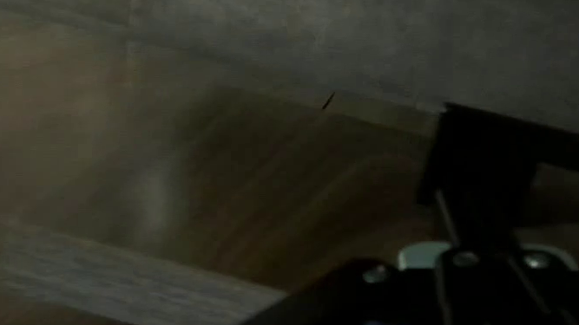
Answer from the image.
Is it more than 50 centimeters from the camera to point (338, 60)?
yes
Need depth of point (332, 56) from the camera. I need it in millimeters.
about 958 millimeters
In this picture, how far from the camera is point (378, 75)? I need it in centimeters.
about 95.0 centimeters
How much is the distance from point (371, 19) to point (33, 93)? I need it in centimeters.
about 47.1 centimeters
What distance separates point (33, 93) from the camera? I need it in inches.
about 27.2 inches
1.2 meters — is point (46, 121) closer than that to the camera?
yes
